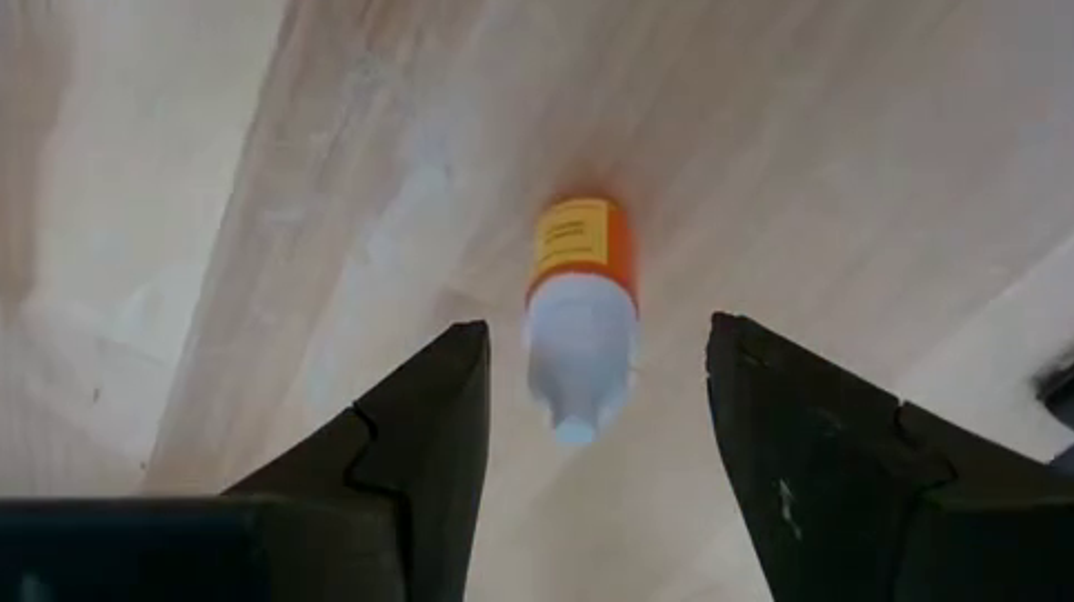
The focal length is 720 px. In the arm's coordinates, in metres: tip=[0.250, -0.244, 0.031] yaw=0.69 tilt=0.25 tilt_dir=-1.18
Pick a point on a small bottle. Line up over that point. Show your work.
Small bottle: pixel (581, 301)
Spot straight below the gripper: (592, 325)
Error right in the picture ≈ -0.002 m
Error up in the picture ≈ 0.001 m
Picture right, in the arm's axes = (cos(yaw), sin(yaw)) = (cos(0.69), sin(0.69)) = (0.771, 0.637)
Picture up, in the arm's axes = (-sin(yaw), cos(yaw)) = (-0.637, 0.771)
Move = error right × picture right + error up × picture up = -0.002 × (0.771, 0.637) + 0.001 × (-0.637, 0.771) = (-0.002, -0.001) m
Target = tip + move = (0.250, -0.244) + (-0.002, -0.001) = (0.248, -0.245) m
Distance to move = √((-0.002)² + (-0.001)²) = 0.002 m
Lined up before moving (within 0.02 m)? 0.002 < 0.02, so yes
